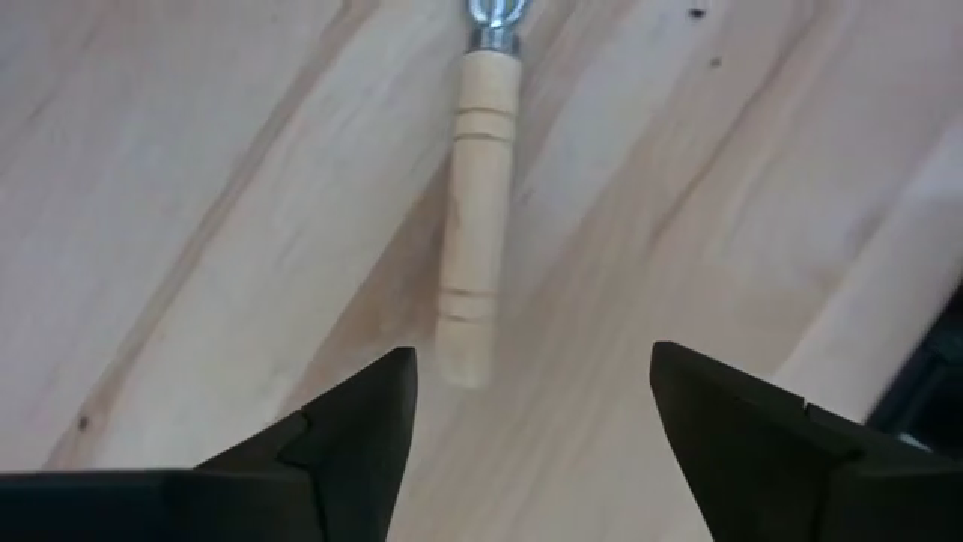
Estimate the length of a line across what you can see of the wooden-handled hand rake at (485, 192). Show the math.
Real size ≈ 1.7 cm
Edges: (448, 189), (508, 195)
Size in the image = sqrt((508 - 448)^2 + (195 - 189)^2) = 60 px
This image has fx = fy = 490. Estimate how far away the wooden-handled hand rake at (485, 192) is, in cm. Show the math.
Depth = focal length * real size / size in the image = 490 * 1.7 / 60 = 13.9 cm
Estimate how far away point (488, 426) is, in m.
0.16
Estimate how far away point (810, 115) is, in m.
0.16
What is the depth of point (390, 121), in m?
0.14
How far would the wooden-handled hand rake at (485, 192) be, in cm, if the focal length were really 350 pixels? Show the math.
Depth = focal length * real size / size in the image = 350 * 1.7 / 60 = 9.9 cm
